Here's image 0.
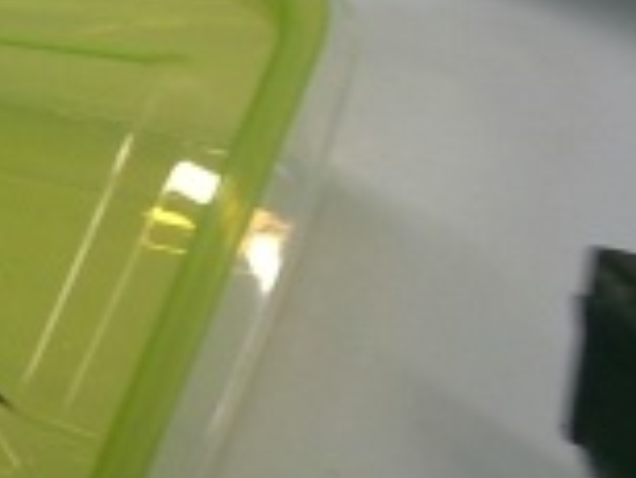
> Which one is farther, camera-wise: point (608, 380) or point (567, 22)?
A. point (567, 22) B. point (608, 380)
A
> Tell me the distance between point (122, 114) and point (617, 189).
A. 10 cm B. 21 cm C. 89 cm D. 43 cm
A
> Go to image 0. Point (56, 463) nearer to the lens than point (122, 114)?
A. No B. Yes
B
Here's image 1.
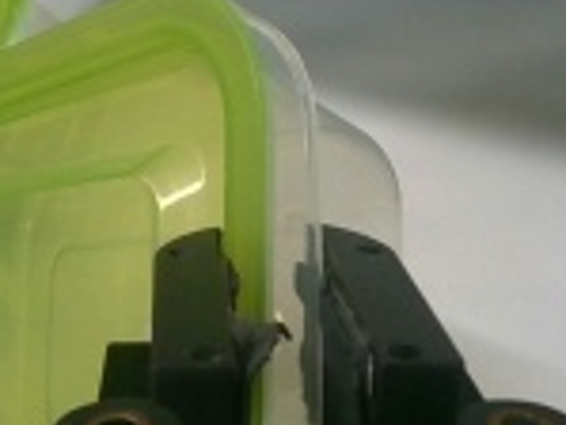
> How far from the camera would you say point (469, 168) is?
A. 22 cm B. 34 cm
A
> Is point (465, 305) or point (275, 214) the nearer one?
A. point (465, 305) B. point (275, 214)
B
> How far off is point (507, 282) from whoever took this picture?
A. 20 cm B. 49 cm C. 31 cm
A
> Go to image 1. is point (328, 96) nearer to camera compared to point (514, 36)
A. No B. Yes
A
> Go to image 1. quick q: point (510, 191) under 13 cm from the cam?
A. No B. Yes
A
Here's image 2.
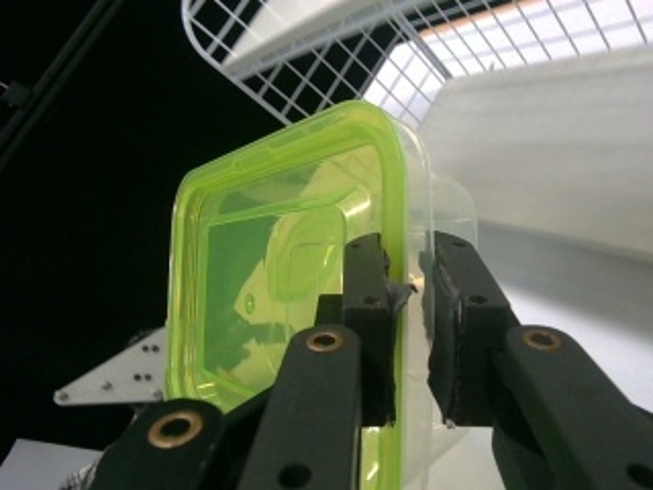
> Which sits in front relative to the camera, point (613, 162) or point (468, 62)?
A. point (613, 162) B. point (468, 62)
A
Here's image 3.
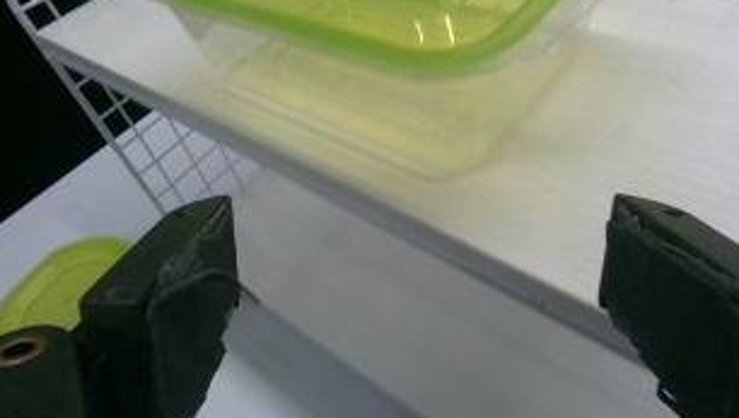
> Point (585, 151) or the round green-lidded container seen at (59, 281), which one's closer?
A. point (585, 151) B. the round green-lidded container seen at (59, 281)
A
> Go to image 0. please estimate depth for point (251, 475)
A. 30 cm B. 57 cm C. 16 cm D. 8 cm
C
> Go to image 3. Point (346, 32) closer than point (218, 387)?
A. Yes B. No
A
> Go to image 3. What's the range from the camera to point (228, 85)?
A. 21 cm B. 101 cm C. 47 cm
A
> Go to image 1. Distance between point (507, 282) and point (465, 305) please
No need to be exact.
1 cm
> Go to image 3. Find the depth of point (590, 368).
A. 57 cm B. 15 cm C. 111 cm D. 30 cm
D
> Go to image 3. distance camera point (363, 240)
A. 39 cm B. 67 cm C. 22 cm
A
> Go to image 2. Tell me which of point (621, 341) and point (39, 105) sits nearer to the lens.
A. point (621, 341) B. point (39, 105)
A
